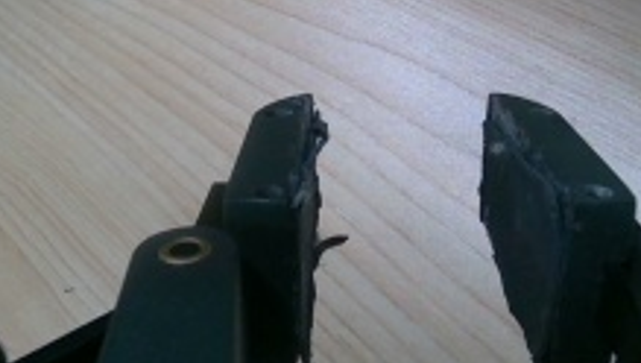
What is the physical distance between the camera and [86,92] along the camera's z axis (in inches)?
8.75

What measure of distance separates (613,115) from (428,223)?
53 mm

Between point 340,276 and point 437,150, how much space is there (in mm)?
41

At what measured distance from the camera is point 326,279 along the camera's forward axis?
0.553 ft

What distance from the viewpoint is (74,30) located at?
0.23m

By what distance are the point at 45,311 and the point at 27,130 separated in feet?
0.22

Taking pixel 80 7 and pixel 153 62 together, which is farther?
pixel 80 7

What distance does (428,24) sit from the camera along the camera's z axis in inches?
7.01

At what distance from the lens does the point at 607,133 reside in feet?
0.49

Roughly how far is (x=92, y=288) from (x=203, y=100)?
0.213 feet

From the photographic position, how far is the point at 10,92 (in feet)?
0.78

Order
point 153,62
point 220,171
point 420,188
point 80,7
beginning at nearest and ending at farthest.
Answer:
1. point 420,188
2. point 220,171
3. point 153,62
4. point 80,7

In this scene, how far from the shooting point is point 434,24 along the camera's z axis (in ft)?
0.58

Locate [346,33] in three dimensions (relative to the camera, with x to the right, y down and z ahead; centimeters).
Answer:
(0.8, -4.5, 18.8)

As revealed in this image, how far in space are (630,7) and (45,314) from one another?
18.9 cm

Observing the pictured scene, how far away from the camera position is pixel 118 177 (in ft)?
0.67

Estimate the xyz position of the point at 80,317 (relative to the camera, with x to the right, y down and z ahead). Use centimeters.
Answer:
(-7.0, 3.9, 19.6)

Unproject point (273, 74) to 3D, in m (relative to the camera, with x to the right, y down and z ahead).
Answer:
(-0.014, -0.033, 0.194)

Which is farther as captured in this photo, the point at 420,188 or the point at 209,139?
the point at 209,139

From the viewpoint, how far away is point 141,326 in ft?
0.21

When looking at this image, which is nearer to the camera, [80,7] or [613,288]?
[613,288]

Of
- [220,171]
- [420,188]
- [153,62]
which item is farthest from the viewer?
[153,62]
